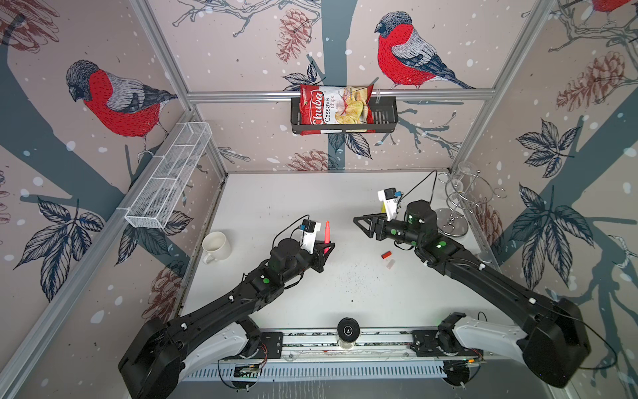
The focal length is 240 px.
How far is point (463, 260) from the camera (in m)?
0.541
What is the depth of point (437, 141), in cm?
115.2
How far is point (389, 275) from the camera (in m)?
0.896
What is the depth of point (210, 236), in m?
0.889
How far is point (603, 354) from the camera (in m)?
0.590
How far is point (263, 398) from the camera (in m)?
0.668
